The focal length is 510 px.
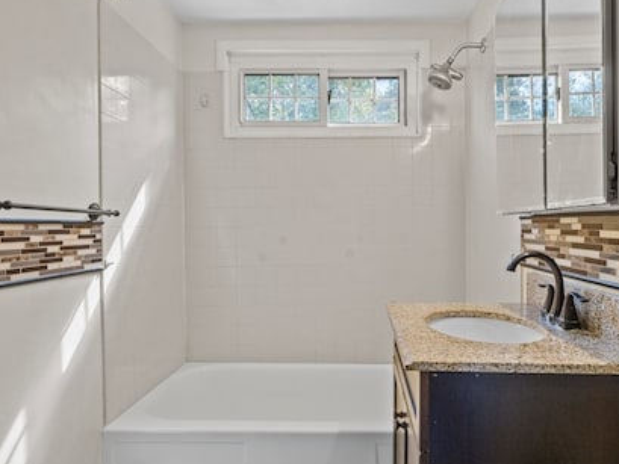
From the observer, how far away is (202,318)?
3.12 m

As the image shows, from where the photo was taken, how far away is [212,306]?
3.11 meters

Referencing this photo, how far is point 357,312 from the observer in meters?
3.04

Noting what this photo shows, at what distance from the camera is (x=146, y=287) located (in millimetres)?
2610

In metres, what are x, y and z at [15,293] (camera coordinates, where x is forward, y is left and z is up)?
(1.62, 0.88, -0.19)

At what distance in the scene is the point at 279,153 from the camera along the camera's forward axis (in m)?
3.08

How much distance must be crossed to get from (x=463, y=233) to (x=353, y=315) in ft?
2.72

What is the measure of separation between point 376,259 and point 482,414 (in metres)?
2.02

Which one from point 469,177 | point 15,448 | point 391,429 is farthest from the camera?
point 469,177

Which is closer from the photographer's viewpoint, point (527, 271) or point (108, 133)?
point (527, 271)

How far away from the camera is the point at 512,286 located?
2.09m

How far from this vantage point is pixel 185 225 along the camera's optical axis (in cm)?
312

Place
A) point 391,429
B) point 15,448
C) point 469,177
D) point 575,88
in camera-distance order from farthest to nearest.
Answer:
point 469,177 > point 391,429 > point 15,448 > point 575,88

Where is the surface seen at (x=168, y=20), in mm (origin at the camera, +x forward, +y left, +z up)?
(2914, 772, 1176)

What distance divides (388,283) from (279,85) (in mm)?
1399

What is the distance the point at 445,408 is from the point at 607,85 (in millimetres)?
857

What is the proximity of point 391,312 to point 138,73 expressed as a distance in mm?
1740

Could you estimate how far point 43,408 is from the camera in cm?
176

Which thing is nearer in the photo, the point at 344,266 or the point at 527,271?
the point at 527,271

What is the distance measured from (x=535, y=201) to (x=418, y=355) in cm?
89

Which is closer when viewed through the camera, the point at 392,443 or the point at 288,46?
the point at 392,443

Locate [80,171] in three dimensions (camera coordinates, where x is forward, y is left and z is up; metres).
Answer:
(2.01, 0.86, 0.23)

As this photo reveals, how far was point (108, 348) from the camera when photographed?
223 centimetres
